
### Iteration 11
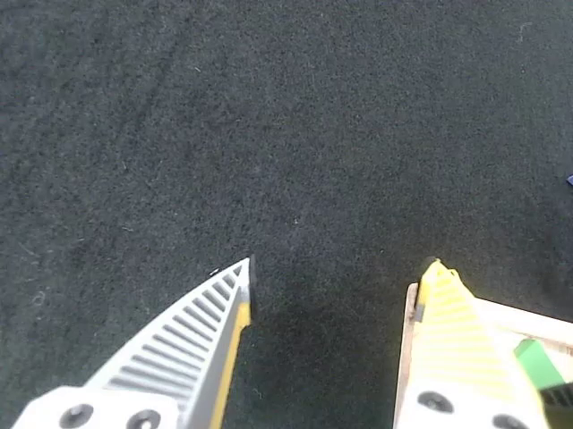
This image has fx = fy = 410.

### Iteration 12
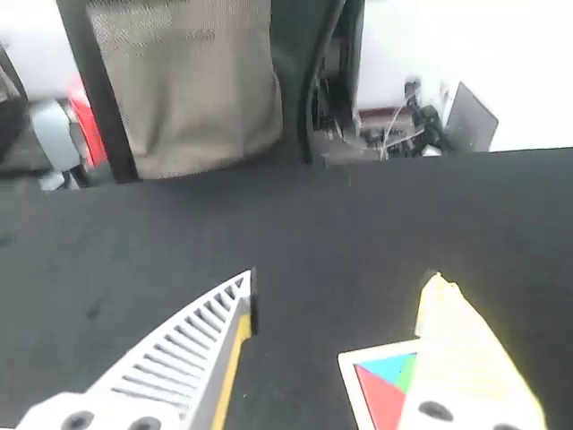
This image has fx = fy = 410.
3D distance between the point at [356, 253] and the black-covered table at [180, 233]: 0.205m
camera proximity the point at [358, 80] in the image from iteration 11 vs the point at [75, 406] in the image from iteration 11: the point at [75, 406] in the image from iteration 11
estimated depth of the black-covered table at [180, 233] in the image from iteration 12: 0.481m

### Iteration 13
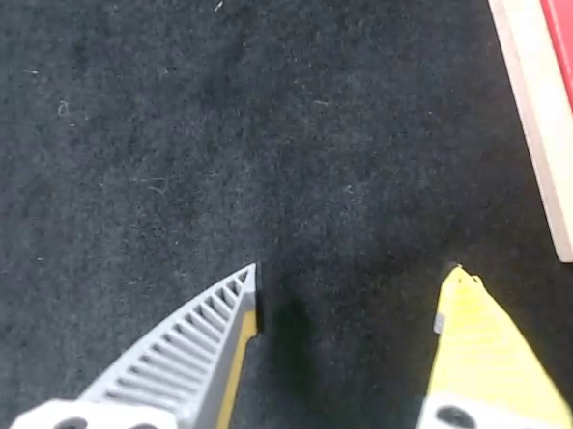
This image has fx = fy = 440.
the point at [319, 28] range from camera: 0.143m
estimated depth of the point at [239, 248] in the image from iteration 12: 0.459m
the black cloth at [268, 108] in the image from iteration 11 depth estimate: 0.192m
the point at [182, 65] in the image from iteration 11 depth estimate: 0.188m
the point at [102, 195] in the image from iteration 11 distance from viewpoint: 0.164m
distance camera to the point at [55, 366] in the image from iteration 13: 0.143m
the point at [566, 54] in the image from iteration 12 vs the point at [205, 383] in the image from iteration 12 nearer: the point at [205, 383] in the image from iteration 12
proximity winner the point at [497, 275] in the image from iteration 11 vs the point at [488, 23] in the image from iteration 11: the point at [497, 275] in the image from iteration 11
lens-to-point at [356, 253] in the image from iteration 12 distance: 0.442m
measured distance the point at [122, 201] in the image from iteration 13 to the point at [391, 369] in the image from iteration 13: 0.100m
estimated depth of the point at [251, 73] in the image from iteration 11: 0.195m
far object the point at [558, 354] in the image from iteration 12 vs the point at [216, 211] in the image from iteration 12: the point at [216, 211] in the image from iteration 12
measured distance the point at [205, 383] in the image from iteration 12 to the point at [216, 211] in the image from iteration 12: 0.422m
